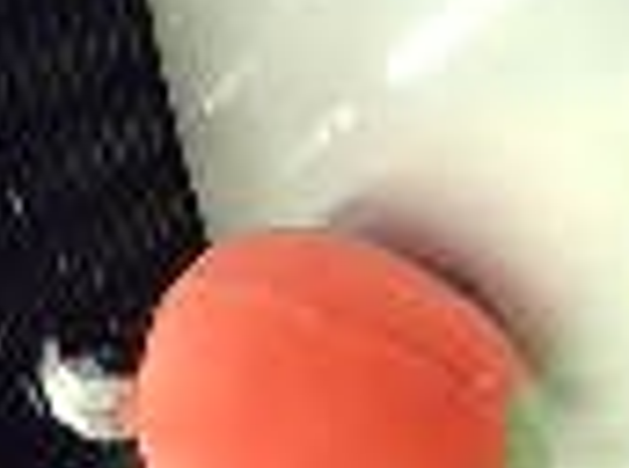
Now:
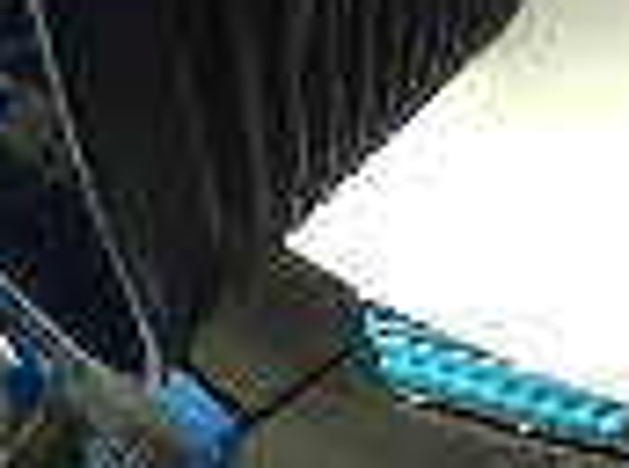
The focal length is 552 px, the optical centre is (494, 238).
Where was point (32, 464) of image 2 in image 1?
out of view
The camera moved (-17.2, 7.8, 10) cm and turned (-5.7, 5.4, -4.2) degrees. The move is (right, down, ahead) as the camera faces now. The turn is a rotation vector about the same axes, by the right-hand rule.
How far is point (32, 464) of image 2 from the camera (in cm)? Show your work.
In image 1: out of view, so can't triangulate
Depth: about 451.4 cm
